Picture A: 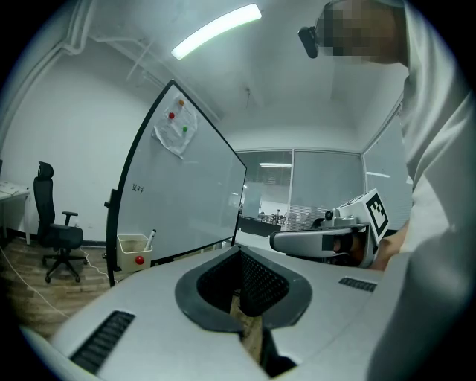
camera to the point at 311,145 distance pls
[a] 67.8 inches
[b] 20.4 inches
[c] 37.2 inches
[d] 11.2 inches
[a]
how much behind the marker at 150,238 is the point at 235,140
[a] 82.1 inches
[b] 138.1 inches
[a]
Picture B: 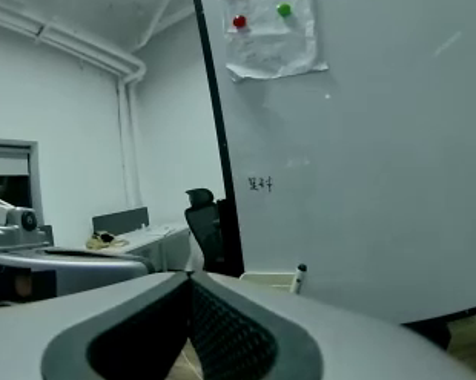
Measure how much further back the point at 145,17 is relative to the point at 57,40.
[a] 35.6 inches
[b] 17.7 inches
[a]
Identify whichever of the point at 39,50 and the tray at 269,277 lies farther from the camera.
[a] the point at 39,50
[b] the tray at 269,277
[a]
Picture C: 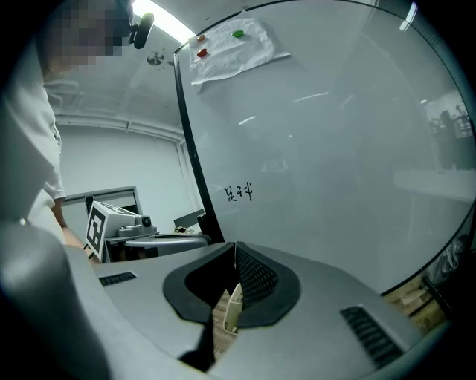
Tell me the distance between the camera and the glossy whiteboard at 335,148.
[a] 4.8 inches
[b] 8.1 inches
[a]
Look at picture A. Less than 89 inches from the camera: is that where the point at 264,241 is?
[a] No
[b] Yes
[b]
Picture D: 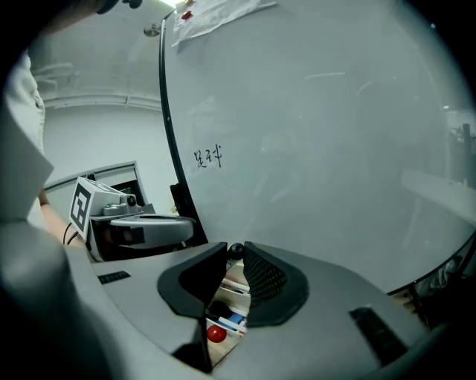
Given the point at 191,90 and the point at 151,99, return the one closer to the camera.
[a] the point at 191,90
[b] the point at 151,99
[a]
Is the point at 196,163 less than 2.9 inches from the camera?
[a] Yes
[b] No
[b]
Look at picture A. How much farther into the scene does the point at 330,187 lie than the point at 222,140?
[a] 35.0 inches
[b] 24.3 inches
[b]
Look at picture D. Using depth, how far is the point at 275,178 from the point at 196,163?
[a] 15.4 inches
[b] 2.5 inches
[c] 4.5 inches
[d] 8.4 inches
[c]
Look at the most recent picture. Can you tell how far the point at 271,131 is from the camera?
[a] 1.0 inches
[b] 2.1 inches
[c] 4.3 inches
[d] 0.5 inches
[c]
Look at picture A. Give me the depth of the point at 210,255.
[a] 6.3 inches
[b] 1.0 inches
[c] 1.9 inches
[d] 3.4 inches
[d]
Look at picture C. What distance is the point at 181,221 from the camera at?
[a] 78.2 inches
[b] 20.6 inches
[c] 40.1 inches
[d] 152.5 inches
[a]
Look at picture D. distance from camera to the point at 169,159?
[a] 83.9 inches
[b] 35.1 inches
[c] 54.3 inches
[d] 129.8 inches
[a]
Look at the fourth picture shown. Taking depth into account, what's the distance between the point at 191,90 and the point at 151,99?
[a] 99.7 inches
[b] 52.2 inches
[a]
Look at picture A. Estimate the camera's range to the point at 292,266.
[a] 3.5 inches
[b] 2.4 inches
[b]
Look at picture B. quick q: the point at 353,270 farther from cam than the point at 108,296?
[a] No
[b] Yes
[b]
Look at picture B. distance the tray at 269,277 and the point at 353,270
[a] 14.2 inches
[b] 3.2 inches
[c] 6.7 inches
[c]
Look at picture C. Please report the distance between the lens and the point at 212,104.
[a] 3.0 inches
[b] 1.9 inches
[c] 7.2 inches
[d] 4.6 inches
[c]
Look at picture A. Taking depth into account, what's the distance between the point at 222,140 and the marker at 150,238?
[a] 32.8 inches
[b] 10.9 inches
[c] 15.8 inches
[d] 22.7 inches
[a]
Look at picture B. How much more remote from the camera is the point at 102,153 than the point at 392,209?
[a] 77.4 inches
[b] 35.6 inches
[a]
